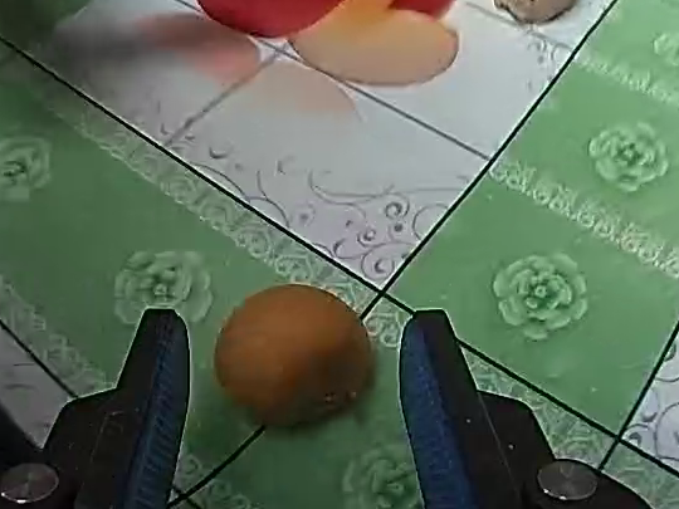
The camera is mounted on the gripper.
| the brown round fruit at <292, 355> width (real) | 3 cm |
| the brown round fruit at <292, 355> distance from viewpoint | 13 cm |
